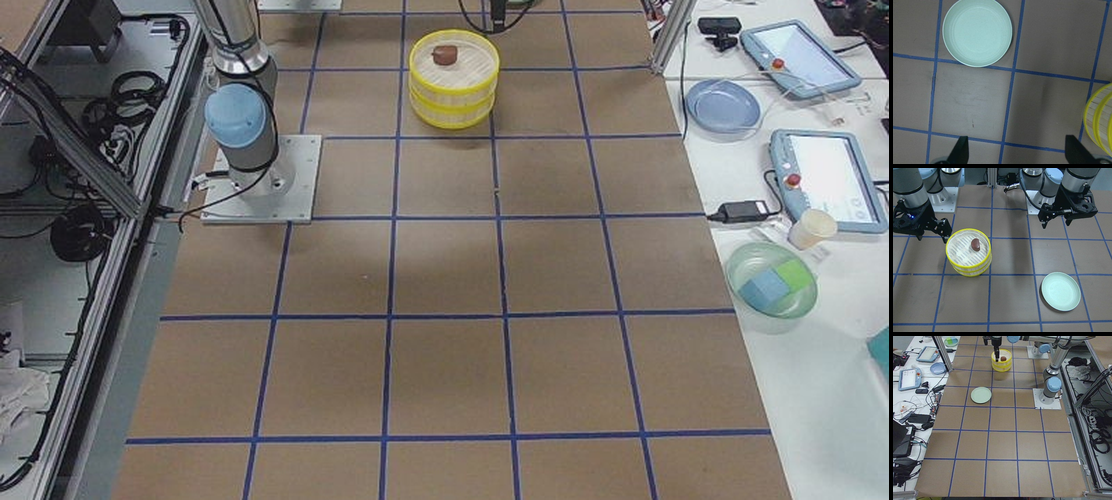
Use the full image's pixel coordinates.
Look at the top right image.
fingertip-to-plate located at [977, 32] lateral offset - left 8.9 centimeters
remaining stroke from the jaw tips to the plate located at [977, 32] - 33.4 centimeters
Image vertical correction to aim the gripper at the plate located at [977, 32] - up
